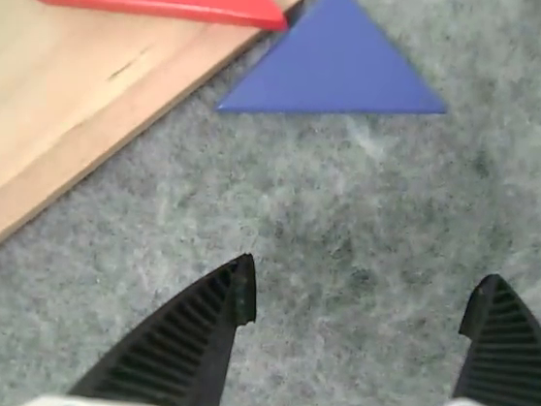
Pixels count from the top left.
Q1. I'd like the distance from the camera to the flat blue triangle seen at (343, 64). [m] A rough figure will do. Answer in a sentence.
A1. I'd say 0.13 m.

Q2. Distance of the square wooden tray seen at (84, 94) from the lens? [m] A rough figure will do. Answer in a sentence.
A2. It's 0.13 m away.

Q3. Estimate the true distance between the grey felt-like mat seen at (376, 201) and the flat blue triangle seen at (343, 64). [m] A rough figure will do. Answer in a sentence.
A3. They're about 0.04 m apart.

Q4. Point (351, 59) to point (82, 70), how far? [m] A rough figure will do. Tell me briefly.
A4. roughly 0.08 m

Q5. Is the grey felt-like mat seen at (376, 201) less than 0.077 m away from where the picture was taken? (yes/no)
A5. no

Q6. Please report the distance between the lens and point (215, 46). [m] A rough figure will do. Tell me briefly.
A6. 0.12 m or so.

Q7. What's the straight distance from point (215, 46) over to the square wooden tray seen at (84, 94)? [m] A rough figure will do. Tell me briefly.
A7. Around 0.04 m.

